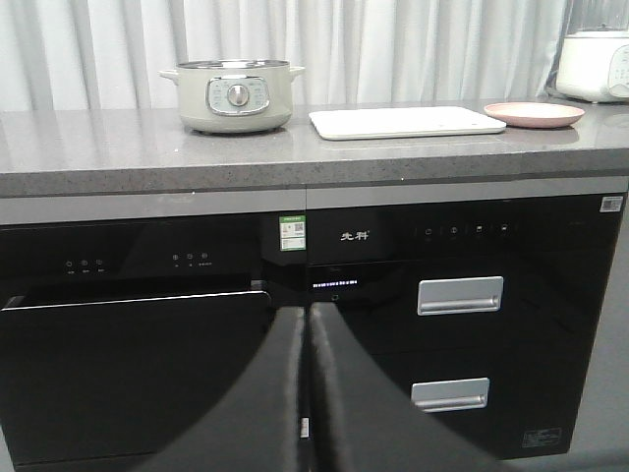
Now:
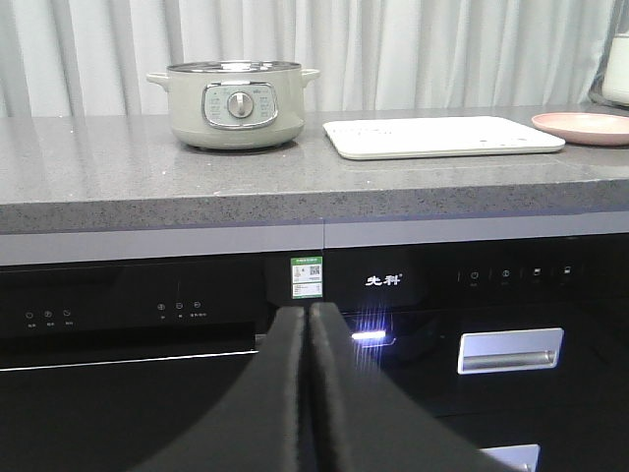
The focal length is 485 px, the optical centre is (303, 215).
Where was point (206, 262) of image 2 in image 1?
[212, 220]
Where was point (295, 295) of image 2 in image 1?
[283, 248]
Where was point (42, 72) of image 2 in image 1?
[64, 71]
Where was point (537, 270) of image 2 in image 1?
[479, 228]
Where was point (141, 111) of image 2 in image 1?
[151, 105]
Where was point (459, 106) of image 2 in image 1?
[431, 99]
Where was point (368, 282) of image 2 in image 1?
[342, 237]
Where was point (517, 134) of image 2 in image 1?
[471, 119]
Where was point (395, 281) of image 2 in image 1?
[364, 236]
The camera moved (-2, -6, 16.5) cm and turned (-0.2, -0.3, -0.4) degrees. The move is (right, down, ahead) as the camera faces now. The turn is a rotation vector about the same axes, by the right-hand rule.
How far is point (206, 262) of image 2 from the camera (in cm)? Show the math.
In image 1: (212, 220)
Lens distortion: small
With the camera's turn undone = (212, 220) rotated by (0.2, 0.3, 0.4) degrees = (215, 218)
Parallax in y = 218 − 262 = -44 px
Pixels from centre = 218 − 215 = 3 px
Depth = (focal length × move down − pixels from centre × move ahead) ÷ parallax = (485 × (-6) − 3 × 16.5) ÷ (-44) = (-2910 − 49.5) ÷ (-44) = -2959.5 ÷ (-44) = 67.3 cm
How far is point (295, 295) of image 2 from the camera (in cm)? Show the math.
In image 1: (283, 248)
Lens distortion: small
With the camera's turn undone = (283, 248) rotated by (0.2, 0.3, 0.4) degrees = (285, 246)
Parallax in y = 246 − 295 = -49 px
Pixels from centre = 246 − 215 = 31 px
Depth = (focal length × move down − pixels from centre × move ahead) ÷ parallax = (485 × (-6) − 31 × 16.5) ÷ (-49) = (-2910 − 511.5) ÷ (-49) = -3421.5 ÷ (-49) = 69.8 cm
